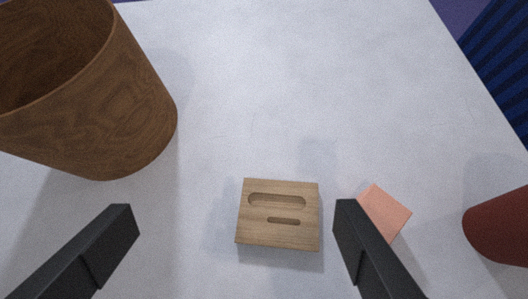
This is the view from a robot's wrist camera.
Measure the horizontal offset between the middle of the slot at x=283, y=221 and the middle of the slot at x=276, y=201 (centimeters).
2.2cm.
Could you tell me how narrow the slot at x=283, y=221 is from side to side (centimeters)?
0.6cm.
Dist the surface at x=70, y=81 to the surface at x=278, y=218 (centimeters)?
21.3cm.
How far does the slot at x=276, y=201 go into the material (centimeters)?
0.5cm.
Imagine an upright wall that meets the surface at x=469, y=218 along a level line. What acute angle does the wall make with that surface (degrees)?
6 degrees.
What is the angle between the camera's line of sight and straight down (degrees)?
27 degrees.
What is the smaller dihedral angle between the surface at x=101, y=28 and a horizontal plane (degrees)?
88 degrees.
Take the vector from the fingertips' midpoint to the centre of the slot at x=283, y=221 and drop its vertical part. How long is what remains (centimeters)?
3.0cm.
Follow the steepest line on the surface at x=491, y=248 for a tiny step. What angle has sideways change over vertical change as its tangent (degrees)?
6 degrees.
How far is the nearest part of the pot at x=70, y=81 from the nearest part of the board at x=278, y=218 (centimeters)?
11.9cm.
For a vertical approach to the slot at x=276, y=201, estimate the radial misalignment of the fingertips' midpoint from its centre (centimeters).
4.0cm.
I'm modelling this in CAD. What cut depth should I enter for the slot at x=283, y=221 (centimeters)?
0.5cm.
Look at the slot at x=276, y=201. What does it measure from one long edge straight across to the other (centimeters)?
1.5cm.
